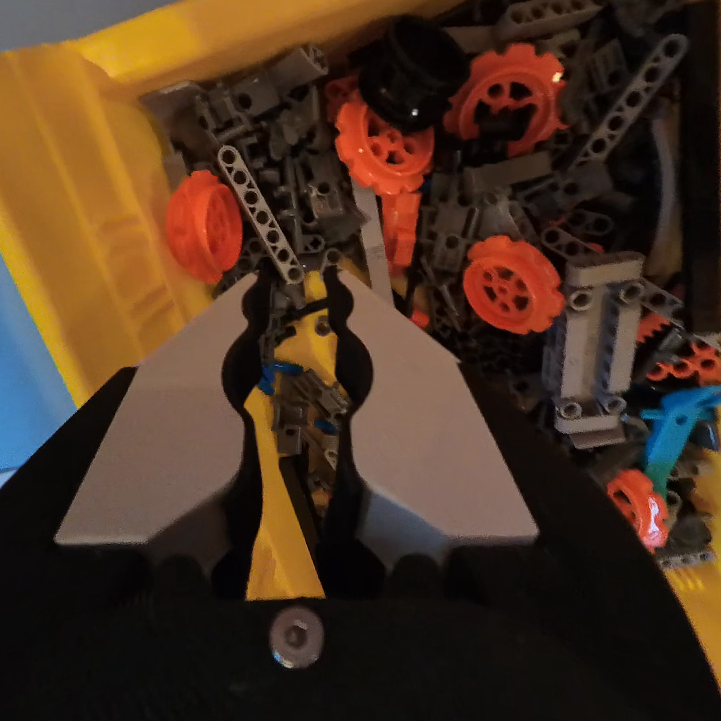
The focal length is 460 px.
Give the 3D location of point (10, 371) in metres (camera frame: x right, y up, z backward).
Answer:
(-0.175, -0.005, -0.210)

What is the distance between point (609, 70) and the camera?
15.7 centimetres

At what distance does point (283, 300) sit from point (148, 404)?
0.12 meters

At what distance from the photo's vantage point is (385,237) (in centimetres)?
18.5

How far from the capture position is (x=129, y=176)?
13.2 centimetres

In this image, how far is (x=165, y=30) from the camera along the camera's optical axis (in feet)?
0.39

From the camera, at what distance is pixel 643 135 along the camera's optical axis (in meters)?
0.17

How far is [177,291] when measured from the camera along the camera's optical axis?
15.3cm

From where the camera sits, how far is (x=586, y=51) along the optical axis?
0.504ft

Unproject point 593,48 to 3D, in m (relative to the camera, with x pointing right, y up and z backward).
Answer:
(0.076, 0.105, -0.156)

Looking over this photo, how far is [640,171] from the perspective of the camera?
0.560 feet

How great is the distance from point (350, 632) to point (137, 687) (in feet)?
0.07

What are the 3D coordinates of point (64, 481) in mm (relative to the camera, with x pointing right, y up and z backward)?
(-46, -18, -69)

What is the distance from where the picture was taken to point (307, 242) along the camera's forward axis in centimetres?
17.9

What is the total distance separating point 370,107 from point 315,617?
5.79 inches
